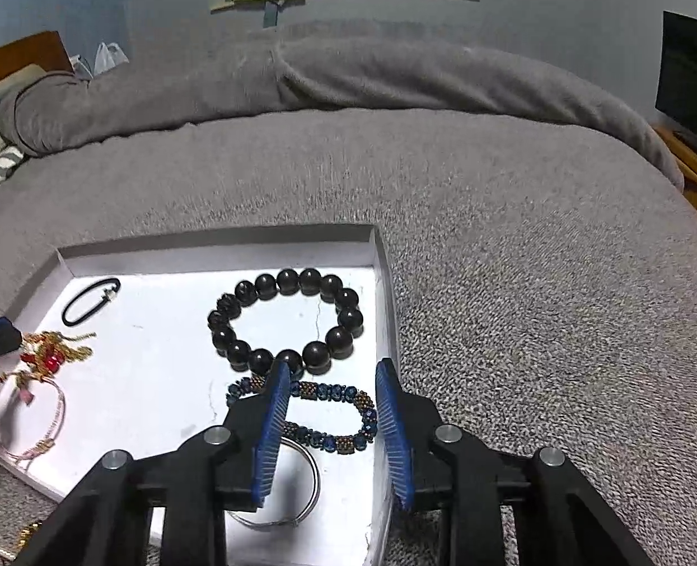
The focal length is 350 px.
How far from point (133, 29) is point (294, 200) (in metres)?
2.485

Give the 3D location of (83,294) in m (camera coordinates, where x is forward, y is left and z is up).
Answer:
(0.234, 0.229, -0.010)

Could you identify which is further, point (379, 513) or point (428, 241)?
point (428, 241)

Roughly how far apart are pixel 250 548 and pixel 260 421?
0.274 ft

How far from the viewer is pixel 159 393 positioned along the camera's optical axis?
169 mm

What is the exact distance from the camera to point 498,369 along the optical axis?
6.58 inches

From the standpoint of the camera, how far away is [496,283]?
21.5 cm

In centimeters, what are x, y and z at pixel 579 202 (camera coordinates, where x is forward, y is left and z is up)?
(28.9, -23.7, 8.2)

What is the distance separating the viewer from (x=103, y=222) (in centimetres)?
33.2

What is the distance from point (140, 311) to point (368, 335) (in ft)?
0.540

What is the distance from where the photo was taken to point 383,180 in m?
0.331

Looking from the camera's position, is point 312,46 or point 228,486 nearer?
point 228,486

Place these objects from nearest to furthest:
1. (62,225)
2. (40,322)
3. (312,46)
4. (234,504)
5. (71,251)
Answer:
(234,504) → (40,322) → (71,251) → (62,225) → (312,46)

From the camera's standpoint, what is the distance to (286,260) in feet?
0.762

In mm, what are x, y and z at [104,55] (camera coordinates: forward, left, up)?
(1323, 1420, 1373)

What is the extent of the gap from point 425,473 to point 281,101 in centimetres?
61.4

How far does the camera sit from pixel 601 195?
11.78 inches

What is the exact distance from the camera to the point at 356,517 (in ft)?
0.398

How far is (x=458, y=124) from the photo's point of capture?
0.454 metres

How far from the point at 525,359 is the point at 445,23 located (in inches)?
85.66

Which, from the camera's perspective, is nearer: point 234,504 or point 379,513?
point 234,504

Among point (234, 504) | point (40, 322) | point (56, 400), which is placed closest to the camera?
point (234, 504)

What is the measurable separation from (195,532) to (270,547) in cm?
9.3
